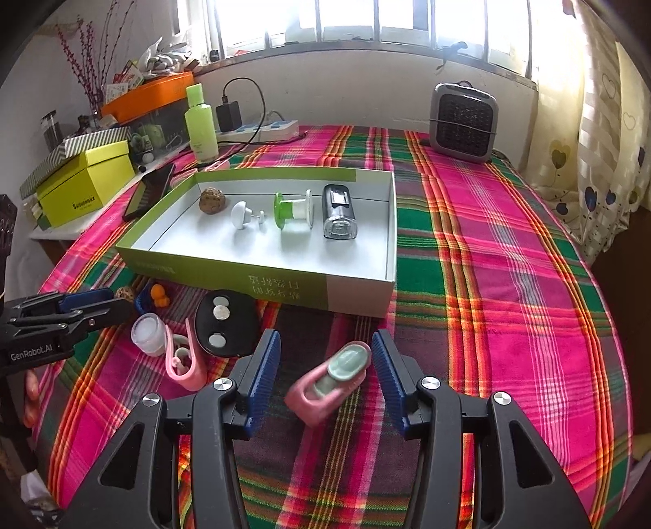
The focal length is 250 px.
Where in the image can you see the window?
(346, 20)

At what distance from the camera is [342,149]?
37.8 cm

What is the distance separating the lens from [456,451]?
4.5 cm

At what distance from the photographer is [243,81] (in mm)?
511

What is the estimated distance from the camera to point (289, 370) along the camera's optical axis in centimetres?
13.8

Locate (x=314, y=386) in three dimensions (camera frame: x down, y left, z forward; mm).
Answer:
(55, 4, 112)

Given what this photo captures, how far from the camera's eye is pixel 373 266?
188 mm

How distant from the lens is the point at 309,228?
22.4 centimetres

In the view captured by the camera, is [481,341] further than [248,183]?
No

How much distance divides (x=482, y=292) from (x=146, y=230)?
0.32 metres

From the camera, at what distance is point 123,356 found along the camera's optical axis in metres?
0.14

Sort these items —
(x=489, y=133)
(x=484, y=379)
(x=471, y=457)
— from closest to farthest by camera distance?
(x=471, y=457) < (x=484, y=379) < (x=489, y=133)

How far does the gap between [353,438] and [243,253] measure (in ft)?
0.55

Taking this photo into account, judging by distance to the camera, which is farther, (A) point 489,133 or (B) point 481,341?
(A) point 489,133

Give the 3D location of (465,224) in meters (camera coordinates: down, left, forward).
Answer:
(-0.050, -0.146, 0.224)

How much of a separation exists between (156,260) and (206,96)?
66.9cm

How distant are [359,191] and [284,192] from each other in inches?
3.29

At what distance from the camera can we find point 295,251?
205 mm
